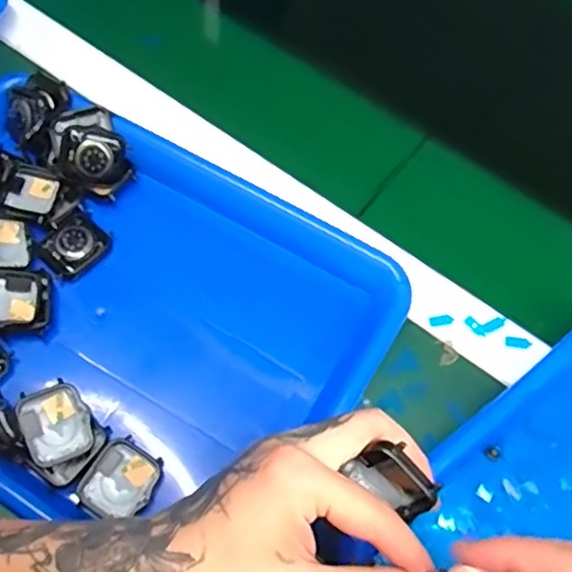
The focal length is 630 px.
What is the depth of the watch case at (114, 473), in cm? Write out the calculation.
Opposite edges: (143, 450), (97, 517)
Physical size ~ 4.7 cm
Apparent size = sqrt((143 - 97)**2 + (517 - 450)**2) = 81 px
Distance from the camera = focal length * physical size / apparent size = 630 * 4.7 / 81 = 36.6 cm
